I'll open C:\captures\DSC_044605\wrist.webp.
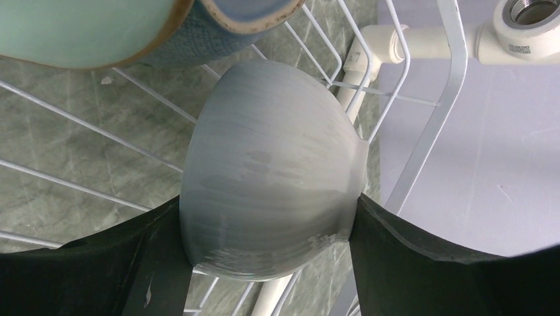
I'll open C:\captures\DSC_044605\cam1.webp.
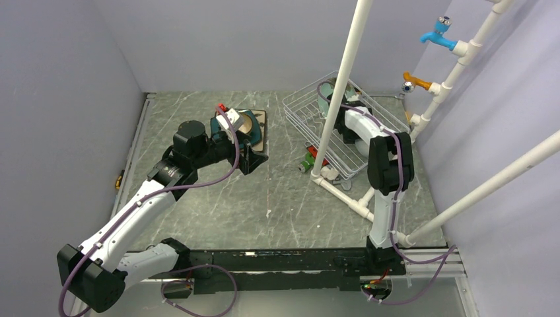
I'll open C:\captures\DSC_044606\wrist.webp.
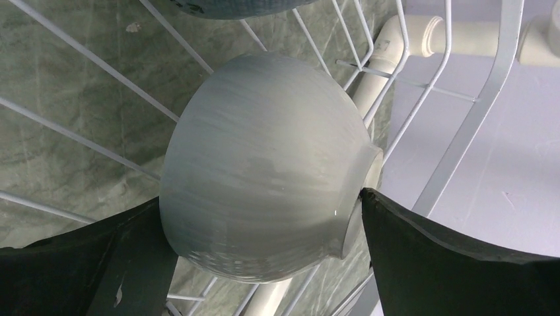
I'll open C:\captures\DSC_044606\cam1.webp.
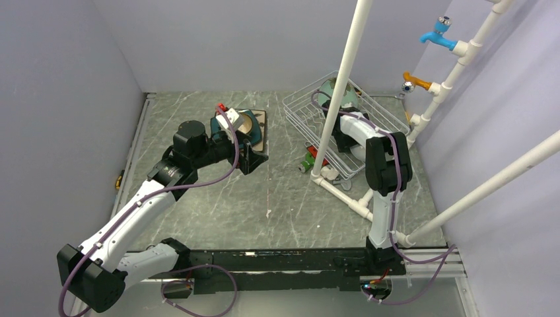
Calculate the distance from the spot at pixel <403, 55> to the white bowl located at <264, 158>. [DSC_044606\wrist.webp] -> 7.8 in
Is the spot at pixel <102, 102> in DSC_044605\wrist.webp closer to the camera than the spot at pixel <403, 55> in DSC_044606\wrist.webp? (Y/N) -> Y
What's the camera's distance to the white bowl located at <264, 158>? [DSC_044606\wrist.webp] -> 3.9 in
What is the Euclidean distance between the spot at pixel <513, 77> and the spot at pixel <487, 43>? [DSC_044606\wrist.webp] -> 3.4 in
